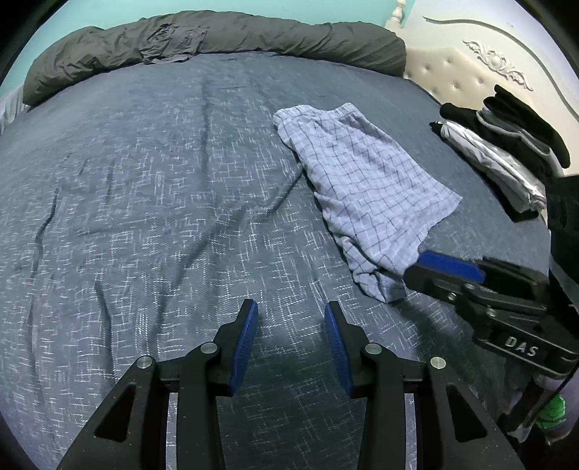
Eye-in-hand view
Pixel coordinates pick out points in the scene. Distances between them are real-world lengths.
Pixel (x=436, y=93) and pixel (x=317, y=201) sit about 98 centimeters from each other.
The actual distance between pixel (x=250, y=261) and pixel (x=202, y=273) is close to 4 centimeters.
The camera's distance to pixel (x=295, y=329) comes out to 15 centimeters.
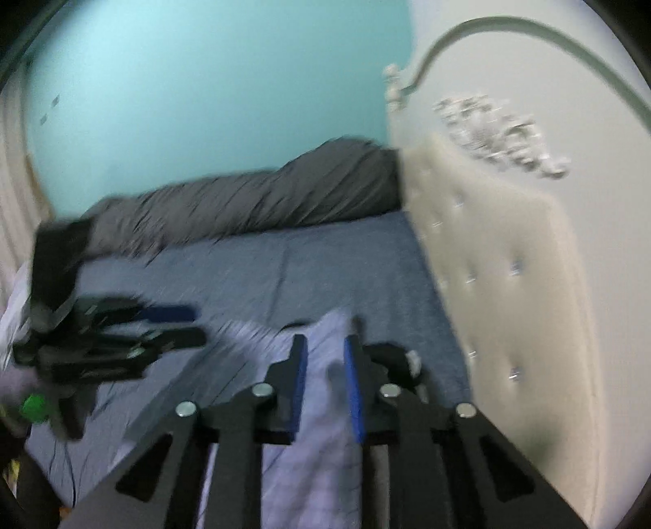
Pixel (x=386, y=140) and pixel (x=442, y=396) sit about 95 centimeters from each other.
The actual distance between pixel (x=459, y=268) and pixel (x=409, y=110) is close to 49 centimeters.
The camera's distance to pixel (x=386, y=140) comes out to 90 centimeters.
